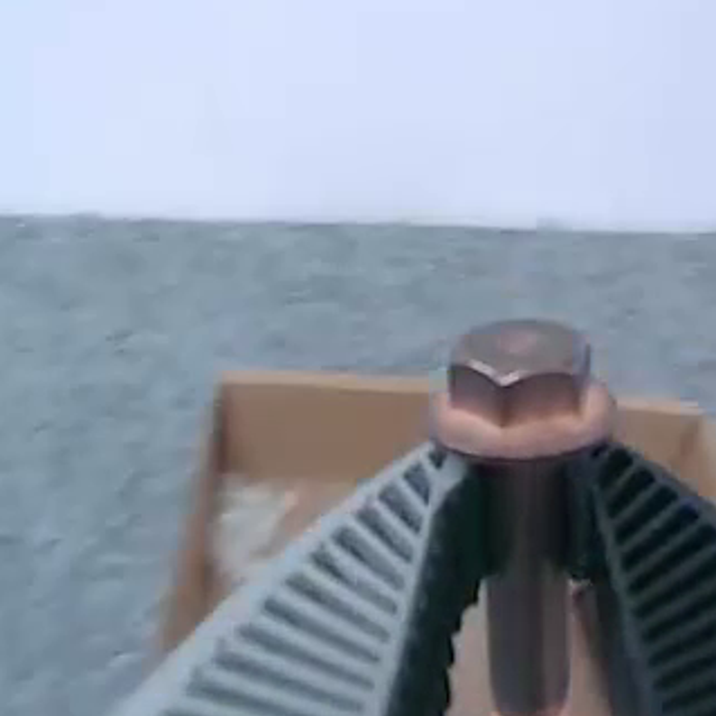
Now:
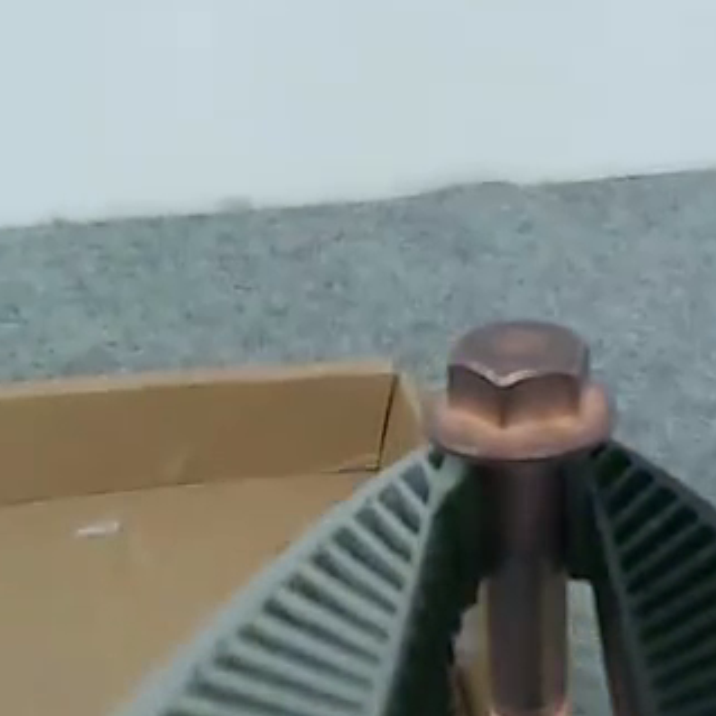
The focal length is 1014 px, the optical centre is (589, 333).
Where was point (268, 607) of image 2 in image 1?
on the gripper
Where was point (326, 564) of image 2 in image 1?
on the gripper
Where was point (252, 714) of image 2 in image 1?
on the gripper
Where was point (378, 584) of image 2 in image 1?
on the gripper
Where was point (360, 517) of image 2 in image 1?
on the gripper
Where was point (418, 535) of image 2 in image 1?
on the gripper
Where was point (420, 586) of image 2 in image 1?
on the gripper
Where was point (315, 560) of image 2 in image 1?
on the gripper
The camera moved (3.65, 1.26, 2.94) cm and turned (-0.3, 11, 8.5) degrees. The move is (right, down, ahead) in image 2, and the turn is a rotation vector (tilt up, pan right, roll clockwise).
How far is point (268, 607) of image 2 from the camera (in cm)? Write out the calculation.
Same point in image 1: it moves with the camera, so can't triangulate
Estimated depth ~ 9.4 cm
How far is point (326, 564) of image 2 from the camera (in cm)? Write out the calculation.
Same point in image 1: it moves with the camera, so can't triangulate
Estimated depth ~ 10.0 cm
